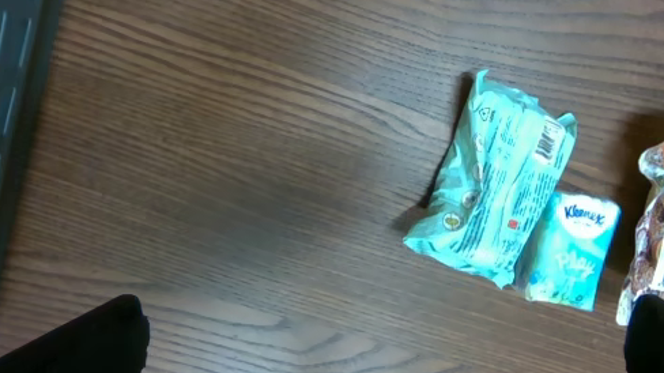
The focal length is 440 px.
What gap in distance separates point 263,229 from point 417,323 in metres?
0.127

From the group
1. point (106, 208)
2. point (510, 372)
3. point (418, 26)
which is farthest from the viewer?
point (510, 372)

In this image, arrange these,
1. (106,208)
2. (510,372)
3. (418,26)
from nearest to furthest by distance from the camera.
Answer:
(418,26) → (106,208) → (510,372)

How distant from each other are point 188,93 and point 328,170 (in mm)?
102

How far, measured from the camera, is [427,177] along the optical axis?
0.296 meters

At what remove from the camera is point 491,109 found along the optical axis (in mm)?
263

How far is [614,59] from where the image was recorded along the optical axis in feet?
0.921

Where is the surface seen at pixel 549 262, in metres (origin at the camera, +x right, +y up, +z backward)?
(0.140, -0.049, -0.276)

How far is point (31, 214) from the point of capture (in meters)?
0.300

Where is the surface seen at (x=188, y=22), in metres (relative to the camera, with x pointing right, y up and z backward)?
(-0.089, 0.102, -0.277)

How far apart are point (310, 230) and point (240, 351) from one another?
100 mm

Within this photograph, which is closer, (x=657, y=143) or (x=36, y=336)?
(x=657, y=143)

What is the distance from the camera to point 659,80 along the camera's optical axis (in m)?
0.283

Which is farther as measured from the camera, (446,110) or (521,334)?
(521,334)

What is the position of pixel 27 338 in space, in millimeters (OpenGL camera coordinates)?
(-204, -102, -316)

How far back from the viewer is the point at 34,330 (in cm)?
31.5

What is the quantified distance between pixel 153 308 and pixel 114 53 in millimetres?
169

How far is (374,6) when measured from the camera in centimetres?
27.5

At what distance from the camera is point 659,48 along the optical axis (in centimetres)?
28.0

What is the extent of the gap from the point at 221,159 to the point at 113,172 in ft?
0.227

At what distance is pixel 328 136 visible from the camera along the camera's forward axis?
29.0 cm

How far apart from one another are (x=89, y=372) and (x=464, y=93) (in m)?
0.259

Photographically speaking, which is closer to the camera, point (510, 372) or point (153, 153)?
point (153, 153)
